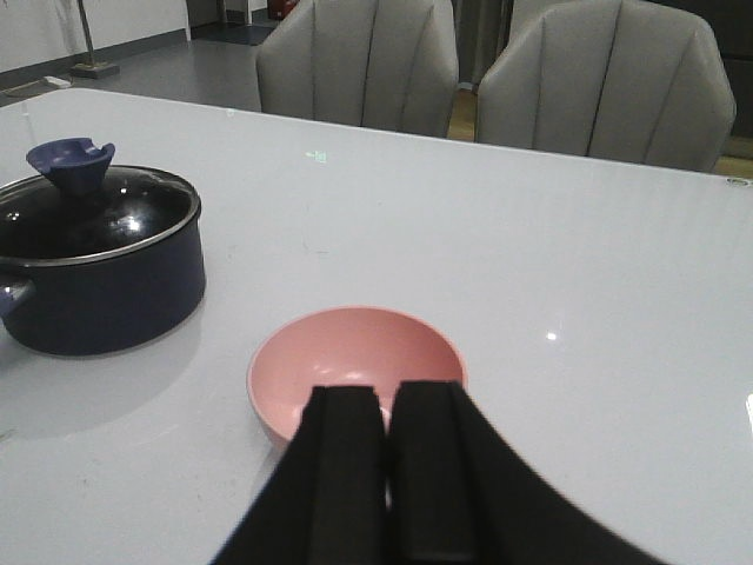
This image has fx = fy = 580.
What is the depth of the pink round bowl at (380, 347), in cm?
37.8
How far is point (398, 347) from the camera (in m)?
0.415
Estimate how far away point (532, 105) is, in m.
1.230
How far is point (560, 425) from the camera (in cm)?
40.4
